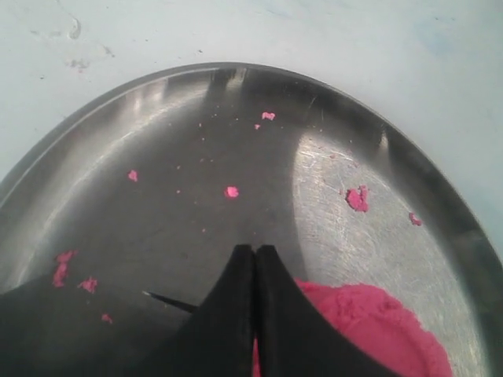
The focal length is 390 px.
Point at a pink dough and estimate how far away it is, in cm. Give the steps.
Pixel: (357, 200)
Endpoints: (356, 189), (357, 211)
Size in pixels = √((357 − 356)² + (211 − 189)²) = 22 px
Real size ≈ 1.2 cm
Depth = focal length × real size / size in pixels = 390 × 1.2 / 22 = 21.3 cm
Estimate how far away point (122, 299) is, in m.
0.129
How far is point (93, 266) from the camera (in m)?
0.129
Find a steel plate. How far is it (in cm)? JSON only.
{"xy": [159, 233], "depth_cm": 14.5}
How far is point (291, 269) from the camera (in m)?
0.168
